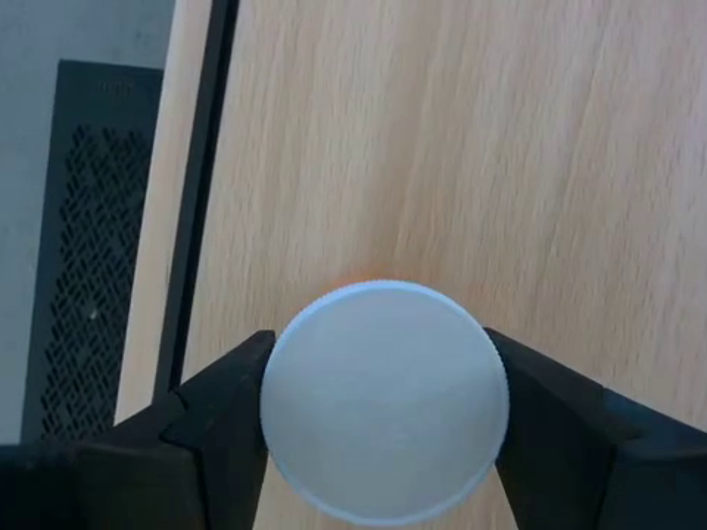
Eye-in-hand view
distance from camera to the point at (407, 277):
0.15 m
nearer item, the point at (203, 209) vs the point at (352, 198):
The point at (352, 198)
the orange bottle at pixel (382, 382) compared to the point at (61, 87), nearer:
The orange bottle at pixel (382, 382)
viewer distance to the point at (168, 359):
0.19 m
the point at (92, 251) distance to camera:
0.50 m
